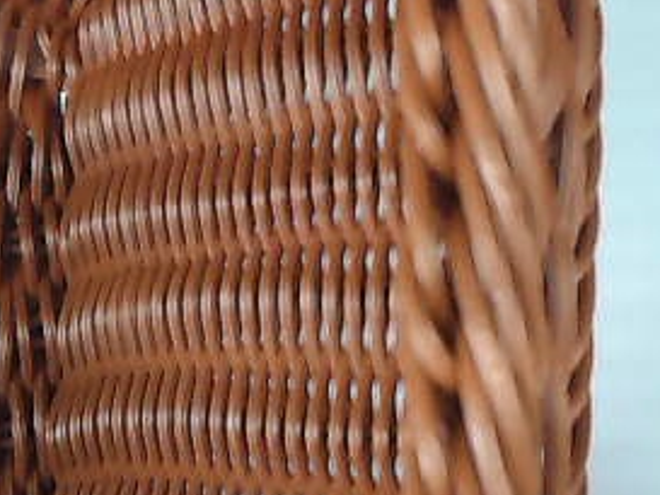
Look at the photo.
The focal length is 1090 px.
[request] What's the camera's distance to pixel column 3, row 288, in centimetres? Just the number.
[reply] 26.8
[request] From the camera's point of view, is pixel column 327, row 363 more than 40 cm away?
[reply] nope
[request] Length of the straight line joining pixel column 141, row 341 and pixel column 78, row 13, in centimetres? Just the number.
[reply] 8.2
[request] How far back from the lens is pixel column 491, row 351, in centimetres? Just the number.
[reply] 10.6
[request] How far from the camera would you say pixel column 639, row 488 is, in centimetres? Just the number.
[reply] 27.0
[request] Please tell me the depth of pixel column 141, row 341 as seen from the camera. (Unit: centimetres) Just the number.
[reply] 24.7
